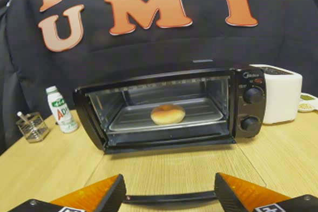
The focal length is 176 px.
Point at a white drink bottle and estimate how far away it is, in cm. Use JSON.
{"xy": [62, 110], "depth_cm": 49.1}
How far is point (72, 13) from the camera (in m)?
0.620
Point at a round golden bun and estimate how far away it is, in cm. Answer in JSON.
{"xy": [168, 114], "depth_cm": 36.8}
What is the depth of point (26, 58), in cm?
72.2
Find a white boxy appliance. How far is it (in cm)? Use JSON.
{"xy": [281, 93], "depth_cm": 35.8}
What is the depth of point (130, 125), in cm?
37.9
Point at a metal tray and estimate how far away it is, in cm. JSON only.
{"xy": [137, 119], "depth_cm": 40.4}
